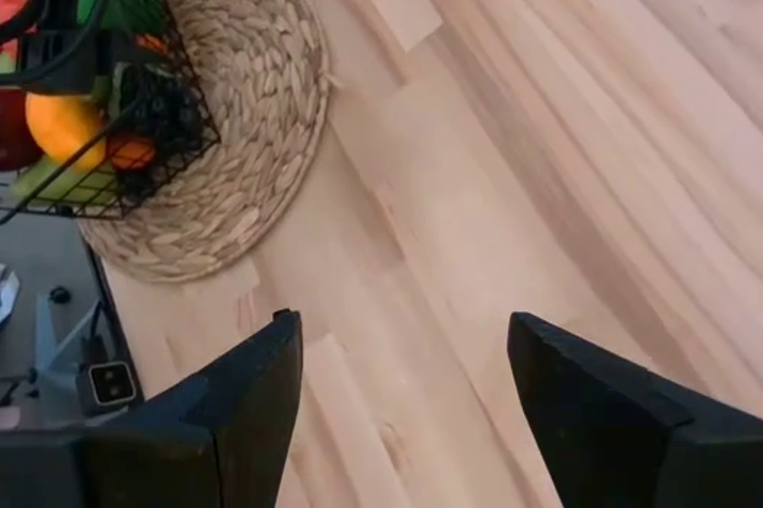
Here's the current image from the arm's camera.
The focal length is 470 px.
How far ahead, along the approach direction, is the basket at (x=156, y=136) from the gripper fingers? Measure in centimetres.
37
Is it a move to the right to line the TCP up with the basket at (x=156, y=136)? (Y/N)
N
